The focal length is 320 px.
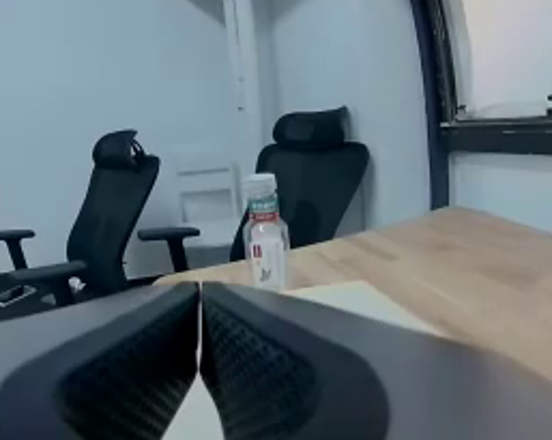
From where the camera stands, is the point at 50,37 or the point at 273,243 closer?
the point at 273,243

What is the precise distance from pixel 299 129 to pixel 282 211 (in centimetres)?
33.3

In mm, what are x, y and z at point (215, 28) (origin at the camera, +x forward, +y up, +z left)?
(1781, 1194, 346)

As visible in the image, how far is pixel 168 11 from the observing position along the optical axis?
1626 millimetres

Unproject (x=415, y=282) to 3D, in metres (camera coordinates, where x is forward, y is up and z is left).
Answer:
(0.556, -0.108, -0.229)

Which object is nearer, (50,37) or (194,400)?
(194,400)

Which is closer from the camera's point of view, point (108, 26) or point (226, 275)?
point (226, 275)

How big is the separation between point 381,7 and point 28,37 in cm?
188.4

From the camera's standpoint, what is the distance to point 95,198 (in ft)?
4.421

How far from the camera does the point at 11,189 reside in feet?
5.022

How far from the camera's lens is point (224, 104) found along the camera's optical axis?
6.318ft

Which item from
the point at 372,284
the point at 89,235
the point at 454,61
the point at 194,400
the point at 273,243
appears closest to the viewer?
the point at 194,400

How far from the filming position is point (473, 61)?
1011 millimetres

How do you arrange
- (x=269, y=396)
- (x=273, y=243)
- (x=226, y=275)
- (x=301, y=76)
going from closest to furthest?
(x=269, y=396) → (x=273, y=243) → (x=226, y=275) → (x=301, y=76)

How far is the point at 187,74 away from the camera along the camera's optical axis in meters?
1.783

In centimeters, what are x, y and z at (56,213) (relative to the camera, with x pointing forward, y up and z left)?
(168.1, -2.8, 127.9)

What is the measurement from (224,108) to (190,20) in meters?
0.615

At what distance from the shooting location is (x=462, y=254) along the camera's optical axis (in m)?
0.627

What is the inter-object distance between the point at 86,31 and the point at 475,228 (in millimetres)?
2037

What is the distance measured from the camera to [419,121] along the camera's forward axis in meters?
1.147

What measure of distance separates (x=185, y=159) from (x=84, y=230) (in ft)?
2.564

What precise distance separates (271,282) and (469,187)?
3.399 ft

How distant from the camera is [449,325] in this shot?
430 millimetres
